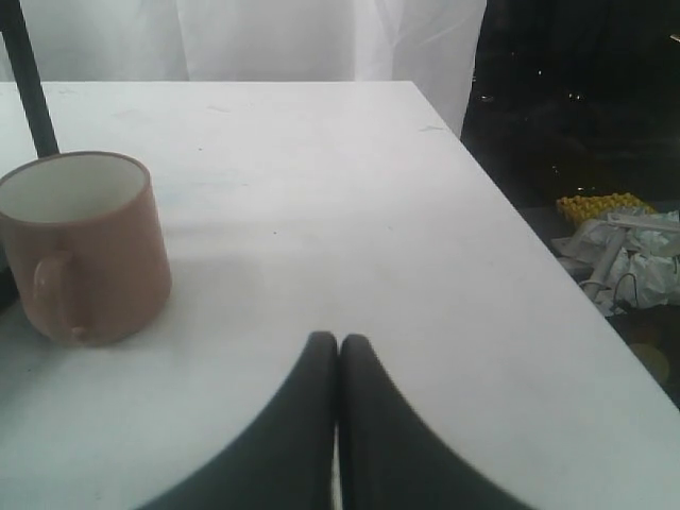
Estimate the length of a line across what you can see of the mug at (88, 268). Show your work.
True span ≈ 12.2 cm
Opposite edges: (64, 154), (105, 344)
Span in the image = sqrt((105 - 64)^2 + (344 - 154)^2) = 194 px
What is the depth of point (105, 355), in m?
0.326
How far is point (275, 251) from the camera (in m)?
0.422
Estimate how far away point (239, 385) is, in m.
0.313
